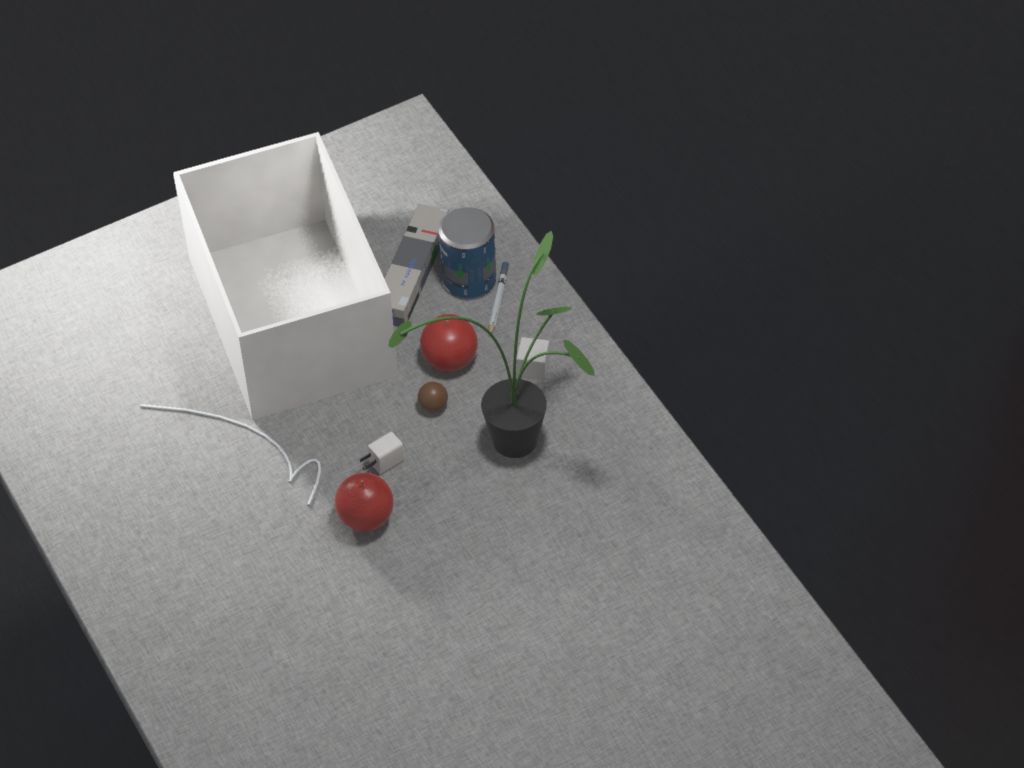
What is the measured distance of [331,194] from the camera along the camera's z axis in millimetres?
3403

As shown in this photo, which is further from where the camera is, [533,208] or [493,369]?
[533,208]

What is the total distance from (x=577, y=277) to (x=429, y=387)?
114.4 centimetres

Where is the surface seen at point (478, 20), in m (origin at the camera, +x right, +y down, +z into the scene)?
(-0.063, -0.684, 4.790)

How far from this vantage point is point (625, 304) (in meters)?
4.353

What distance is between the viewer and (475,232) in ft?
11.009

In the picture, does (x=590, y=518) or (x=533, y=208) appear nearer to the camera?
(x=590, y=518)

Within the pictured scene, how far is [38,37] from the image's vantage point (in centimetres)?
478.6

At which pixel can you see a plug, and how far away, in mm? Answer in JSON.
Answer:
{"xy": [384, 453], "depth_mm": 3225}

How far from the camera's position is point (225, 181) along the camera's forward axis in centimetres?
339.0

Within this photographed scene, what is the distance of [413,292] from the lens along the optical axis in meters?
3.397

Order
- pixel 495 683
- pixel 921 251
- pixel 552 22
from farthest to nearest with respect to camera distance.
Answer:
1. pixel 552 22
2. pixel 921 251
3. pixel 495 683

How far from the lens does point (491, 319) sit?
3.394 m

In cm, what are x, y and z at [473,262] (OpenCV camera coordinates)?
(-5.1, -16.1, 336.6)

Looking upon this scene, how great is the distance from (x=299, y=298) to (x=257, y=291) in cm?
5.9

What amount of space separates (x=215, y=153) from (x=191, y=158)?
0.044 meters

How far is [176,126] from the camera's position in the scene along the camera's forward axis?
463.5cm

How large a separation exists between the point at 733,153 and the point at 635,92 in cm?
23.2
